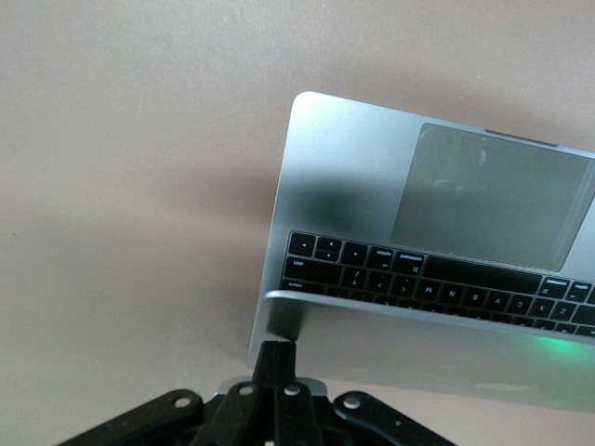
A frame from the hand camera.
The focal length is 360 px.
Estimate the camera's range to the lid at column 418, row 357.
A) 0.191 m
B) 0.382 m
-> A
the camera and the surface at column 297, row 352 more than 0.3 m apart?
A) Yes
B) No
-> B
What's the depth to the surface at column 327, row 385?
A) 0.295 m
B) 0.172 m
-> A
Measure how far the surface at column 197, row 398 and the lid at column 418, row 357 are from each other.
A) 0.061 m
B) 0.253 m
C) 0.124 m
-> C
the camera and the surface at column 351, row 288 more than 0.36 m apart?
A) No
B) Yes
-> A
